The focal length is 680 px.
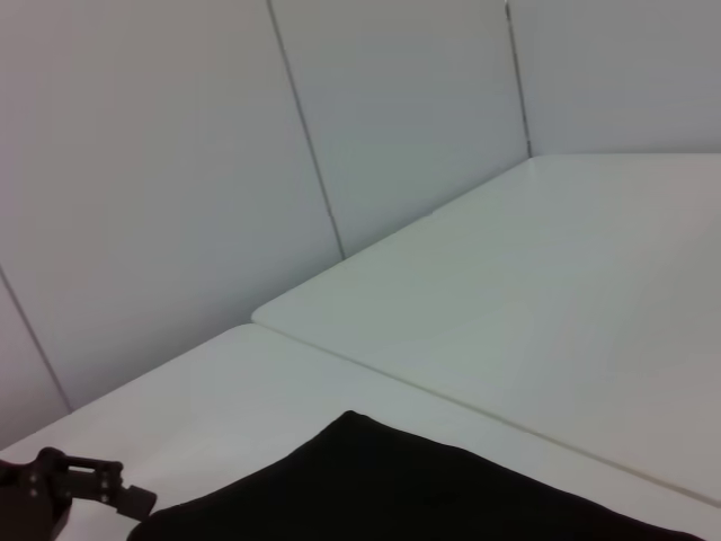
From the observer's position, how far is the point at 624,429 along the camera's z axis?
1.541ft

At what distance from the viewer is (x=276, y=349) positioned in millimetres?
738

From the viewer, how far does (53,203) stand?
0.746 metres

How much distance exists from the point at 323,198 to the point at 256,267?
0.133 metres

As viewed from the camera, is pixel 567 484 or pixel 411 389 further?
pixel 411 389

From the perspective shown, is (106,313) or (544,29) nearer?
(106,313)

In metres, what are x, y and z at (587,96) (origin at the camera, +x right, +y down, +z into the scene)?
(0.326, -0.261, 1.017)

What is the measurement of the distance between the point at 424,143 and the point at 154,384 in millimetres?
518

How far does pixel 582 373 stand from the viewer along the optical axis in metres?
0.543

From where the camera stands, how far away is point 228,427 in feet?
2.023

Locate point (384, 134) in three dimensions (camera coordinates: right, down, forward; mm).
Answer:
(25, -195, 966)

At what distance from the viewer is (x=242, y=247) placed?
880mm

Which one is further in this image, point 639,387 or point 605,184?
point 605,184

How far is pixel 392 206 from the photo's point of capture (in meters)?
1.000

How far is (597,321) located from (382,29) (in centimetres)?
52.4

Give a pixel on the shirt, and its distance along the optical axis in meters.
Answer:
(395, 489), 0.470 meters

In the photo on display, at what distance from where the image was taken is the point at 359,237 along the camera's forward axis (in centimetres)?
97.8

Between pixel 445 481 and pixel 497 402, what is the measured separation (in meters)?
0.096
